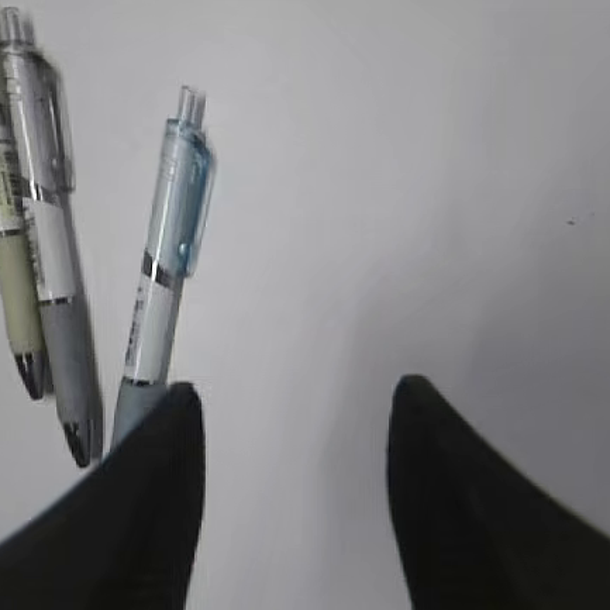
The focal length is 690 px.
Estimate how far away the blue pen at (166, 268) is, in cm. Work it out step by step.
Actual span ~ 1.6 cm
Opposite edges: (142, 264), (192, 273)
Span in pixels = sqrt((192 - 142)**2 + (273 - 264)**2) = 51 px
Distance from the camera = focal length * actual span / span in pixels = 690 * 1.6 / 51 = 21.6 cm
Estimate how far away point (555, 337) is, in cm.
21.1
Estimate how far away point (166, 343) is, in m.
0.219
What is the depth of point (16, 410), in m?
0.223
